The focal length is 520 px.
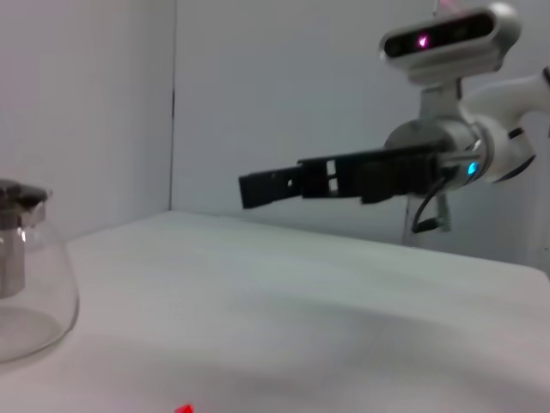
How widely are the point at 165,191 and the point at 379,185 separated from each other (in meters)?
0.645

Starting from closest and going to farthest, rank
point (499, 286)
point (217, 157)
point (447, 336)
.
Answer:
point (447, 336), point (499, 286), point (217, 157)

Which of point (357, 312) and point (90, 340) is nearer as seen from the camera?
point (90, 340)

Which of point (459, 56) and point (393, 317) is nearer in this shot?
point (459, 56)

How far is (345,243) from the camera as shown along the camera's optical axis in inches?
30.97

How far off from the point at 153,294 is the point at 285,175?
0.917 ft

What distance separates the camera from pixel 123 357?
0.397m

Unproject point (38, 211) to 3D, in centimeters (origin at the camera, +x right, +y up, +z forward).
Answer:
(-16.6, -0.1, 37.9)

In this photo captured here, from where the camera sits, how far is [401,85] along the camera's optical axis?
2.608 ft

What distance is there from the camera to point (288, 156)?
2.805ft

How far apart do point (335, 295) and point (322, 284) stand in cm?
3.4

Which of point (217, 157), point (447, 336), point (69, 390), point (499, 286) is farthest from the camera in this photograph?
point (217, 157)

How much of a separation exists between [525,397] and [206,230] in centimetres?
51.5

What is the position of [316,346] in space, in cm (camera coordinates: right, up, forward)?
(4.0, -11.5, 44.1)

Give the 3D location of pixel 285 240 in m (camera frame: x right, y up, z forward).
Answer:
(0.024, -0.046, 0.776)

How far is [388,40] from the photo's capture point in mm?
398

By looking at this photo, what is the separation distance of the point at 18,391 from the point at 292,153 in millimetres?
587

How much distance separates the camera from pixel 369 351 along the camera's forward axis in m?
0.440

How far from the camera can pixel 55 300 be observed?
1.309ft

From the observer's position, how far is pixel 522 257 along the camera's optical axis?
800 mm

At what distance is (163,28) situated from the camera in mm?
832

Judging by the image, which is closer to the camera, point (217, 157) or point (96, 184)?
point (96, 184)

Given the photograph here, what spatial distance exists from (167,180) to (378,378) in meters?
0.591
